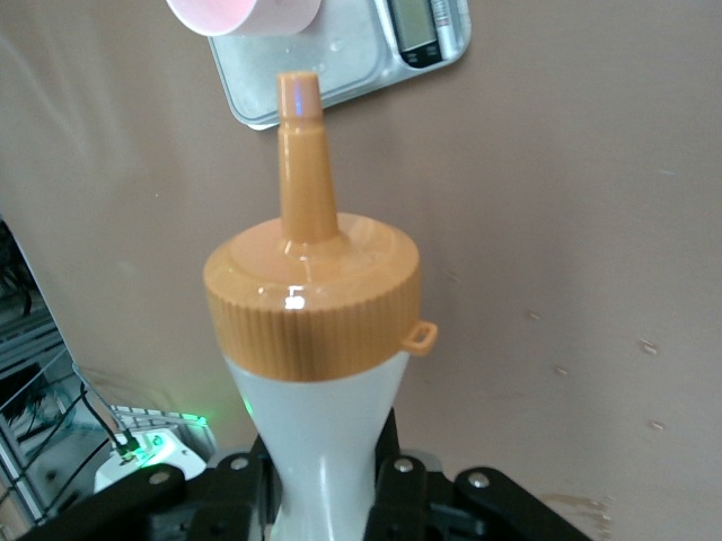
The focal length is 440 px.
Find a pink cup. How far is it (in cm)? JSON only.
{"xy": [209, 17], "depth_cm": 25.7}
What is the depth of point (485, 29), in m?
0.302
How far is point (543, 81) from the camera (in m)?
0.298
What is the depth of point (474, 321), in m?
0.382
